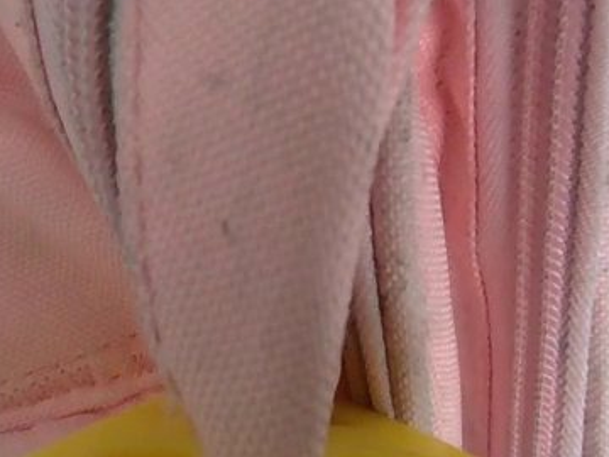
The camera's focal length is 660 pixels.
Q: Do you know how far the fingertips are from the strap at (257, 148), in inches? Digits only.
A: 2.0
